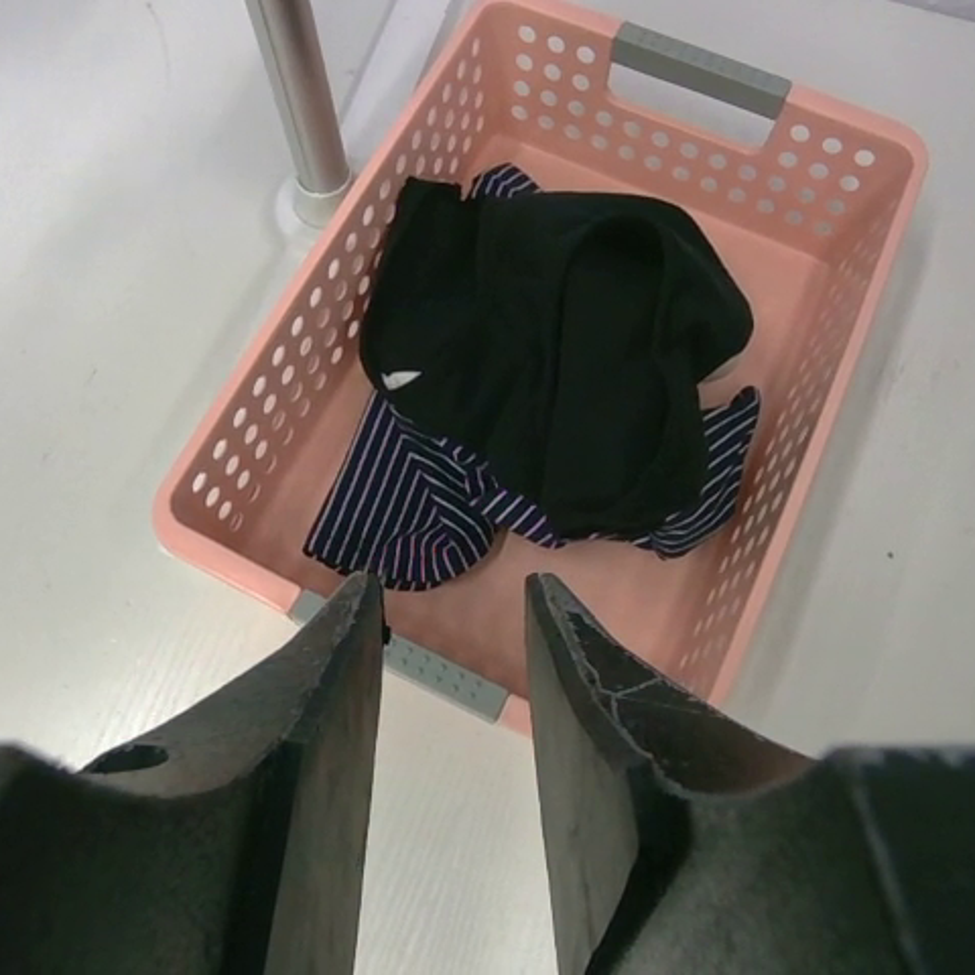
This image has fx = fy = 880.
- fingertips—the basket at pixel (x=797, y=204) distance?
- Something like 0.348 m.
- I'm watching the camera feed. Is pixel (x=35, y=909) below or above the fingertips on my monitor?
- In the picture, pixel (x=35, y=909) is below the fingertips.
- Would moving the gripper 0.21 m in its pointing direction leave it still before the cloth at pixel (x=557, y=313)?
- no
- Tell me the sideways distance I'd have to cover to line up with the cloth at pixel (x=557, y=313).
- 0.034 m to the right.
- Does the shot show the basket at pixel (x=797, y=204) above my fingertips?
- Yes.
